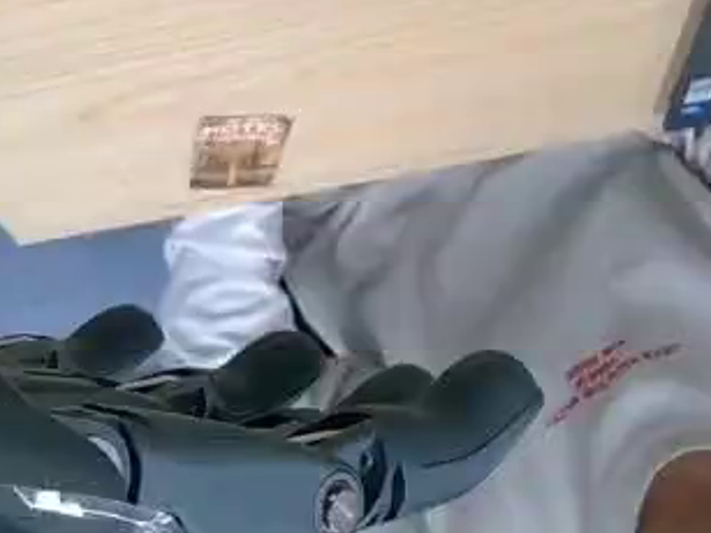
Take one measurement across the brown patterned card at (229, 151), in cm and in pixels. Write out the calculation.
Physical size ≈ 5.1 cm
Edges: (195, 151), (281, 151)
Apparent size = 281 - 195 = 86 px
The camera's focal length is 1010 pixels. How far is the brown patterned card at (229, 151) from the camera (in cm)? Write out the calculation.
Distance from the camera = focal length * physical size / apparent size = 1010 * 5.1 / 86 = 59.9 cm
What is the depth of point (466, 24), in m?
0.510
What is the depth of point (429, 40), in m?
0.520
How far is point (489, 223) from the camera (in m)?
0.768
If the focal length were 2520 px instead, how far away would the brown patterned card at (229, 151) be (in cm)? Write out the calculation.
Distance from the camera = focal length * physical size / apparent size = 2520 * 5.1 / 86 = 149.4 cm
